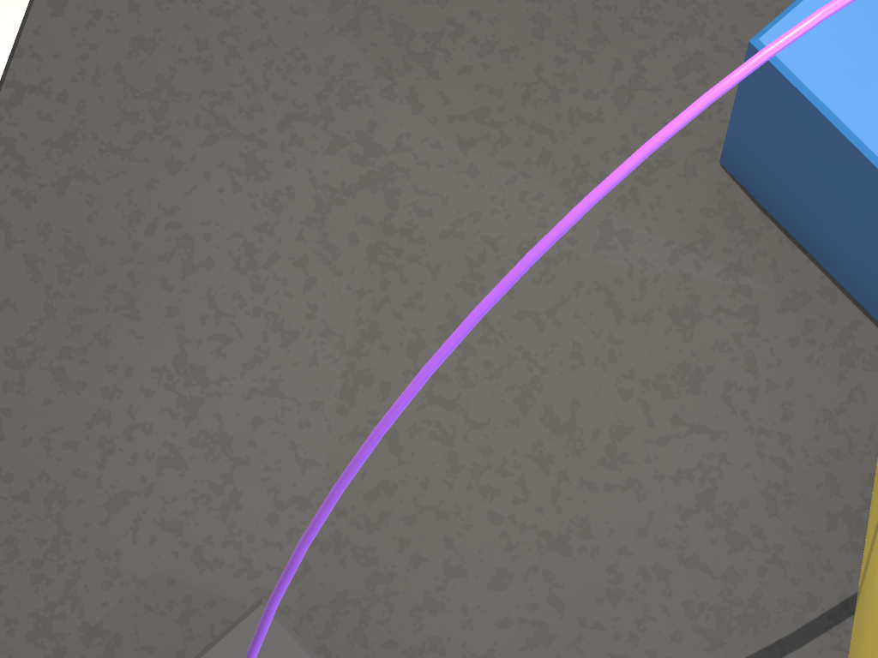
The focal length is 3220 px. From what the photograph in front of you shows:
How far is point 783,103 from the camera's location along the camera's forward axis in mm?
1011

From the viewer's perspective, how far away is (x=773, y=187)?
1074 millimetres

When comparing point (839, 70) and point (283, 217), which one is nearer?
point (839, 70)

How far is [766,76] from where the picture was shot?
3.300 feet

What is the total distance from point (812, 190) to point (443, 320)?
0.437 feet

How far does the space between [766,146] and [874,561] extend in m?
0.14

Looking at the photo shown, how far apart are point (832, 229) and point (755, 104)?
5.4cm

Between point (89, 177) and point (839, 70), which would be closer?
point (839, 70)

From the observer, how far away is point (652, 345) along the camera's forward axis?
108.4 cm

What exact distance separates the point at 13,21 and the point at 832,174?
850 mm

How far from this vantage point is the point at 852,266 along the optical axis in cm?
106.6

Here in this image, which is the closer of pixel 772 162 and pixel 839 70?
pixel 839 70

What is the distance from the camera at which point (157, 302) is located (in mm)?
1088

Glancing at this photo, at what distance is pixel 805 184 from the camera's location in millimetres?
1047

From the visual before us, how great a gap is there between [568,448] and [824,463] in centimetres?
8.5

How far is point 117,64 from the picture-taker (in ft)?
3.65

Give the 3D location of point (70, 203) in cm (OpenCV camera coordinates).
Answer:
(-12.6, -4.3, 109.8)

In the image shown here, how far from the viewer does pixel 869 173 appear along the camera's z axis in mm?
993

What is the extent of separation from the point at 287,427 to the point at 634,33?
18.5 centimetres

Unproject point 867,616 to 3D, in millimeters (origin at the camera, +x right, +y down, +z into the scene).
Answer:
(134, 90, 1012)

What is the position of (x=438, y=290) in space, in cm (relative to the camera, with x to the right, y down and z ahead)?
(0.0, -1.3, 108.9)
